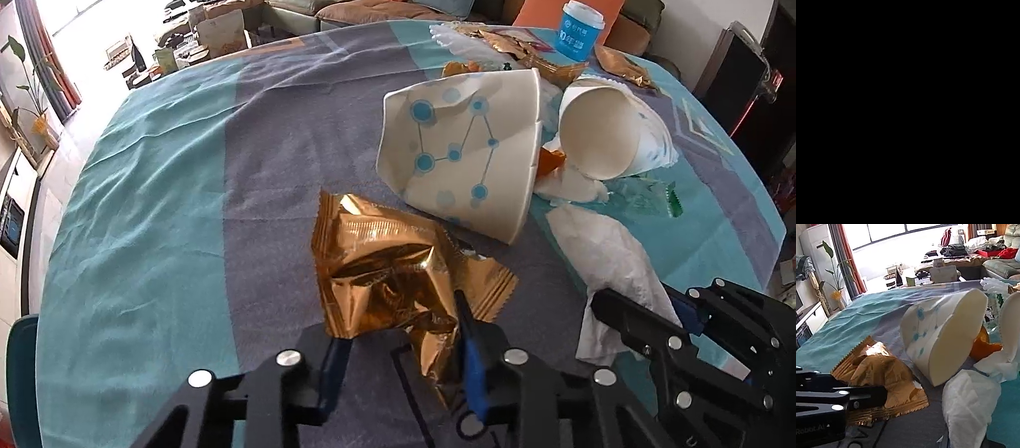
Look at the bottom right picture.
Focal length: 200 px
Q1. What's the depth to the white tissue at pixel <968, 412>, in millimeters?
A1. approx. 92 millimeters

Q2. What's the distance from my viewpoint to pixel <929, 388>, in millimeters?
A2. approx. 171 millimeters

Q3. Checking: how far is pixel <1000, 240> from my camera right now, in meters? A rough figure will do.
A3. approx. 2.58 meters

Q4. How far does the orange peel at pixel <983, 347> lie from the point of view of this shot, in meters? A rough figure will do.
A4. approx. 0.16 meters

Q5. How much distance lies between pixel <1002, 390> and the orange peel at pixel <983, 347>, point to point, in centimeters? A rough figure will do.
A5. approx. 4 centimeters

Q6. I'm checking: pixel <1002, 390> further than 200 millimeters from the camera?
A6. no

